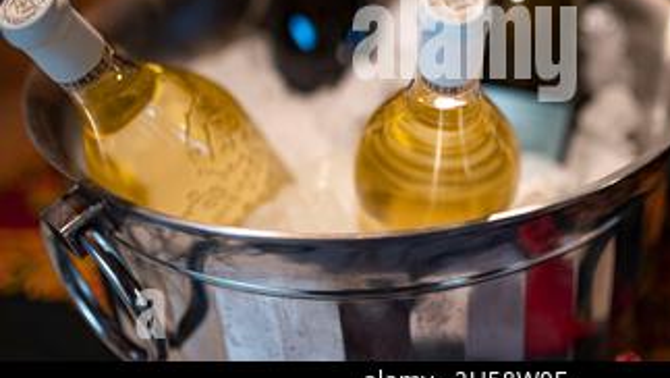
| camera range to the bottle cap foil @ (451, 32) | 52.8 centimetres. |
| spatial distance the metal ice bucket @ (399, 273) to the white wine bottle @ (438, 127) | 9.5 centimetres. |
| the metal ice bucket @ (399, 273) depth value | 53.2 centimetres. |
